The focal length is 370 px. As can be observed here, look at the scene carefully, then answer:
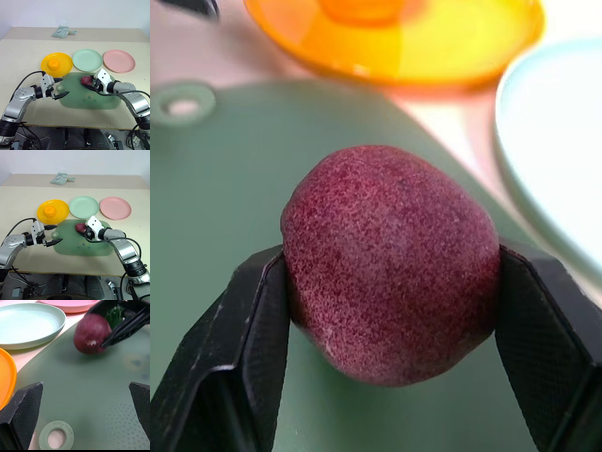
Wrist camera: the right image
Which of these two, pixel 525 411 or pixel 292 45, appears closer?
pixel 525 411

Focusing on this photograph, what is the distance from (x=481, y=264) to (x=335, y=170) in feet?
0.127

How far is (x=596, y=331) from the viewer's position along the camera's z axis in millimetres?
63

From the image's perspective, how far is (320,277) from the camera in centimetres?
7.9

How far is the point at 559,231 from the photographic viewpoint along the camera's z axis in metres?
0.166

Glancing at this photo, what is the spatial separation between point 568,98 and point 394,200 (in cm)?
20.4

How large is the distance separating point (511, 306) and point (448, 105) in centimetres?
16.5

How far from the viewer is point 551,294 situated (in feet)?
0.229

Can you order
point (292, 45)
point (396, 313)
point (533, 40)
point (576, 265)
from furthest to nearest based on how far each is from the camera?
point (533, 40), point (292, 45), point (576, 265), point (396, 313)

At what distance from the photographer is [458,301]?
0.256 ft

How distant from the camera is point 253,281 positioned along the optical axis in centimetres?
7.4

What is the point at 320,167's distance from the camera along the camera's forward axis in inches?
3.58

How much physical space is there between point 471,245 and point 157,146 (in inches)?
6.44

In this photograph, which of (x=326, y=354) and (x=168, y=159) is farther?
(x=168, y=159)

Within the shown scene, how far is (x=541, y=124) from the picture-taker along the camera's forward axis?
0.709ft

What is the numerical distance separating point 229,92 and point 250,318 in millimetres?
178

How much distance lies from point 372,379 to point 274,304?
2.7cm

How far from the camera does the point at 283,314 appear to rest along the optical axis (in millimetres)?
83

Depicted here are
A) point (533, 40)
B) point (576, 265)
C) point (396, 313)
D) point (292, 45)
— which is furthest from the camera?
point (533, 40)

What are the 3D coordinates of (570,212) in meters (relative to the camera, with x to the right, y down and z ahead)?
(0.093, -0.007, 0.184)

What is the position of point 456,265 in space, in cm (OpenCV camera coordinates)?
(1.7, 0.8, 7.9)

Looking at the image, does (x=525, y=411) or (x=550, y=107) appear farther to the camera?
(x=550, y=107)

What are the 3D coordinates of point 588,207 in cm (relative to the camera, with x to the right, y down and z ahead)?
(10.3, -0.9, 18.8)
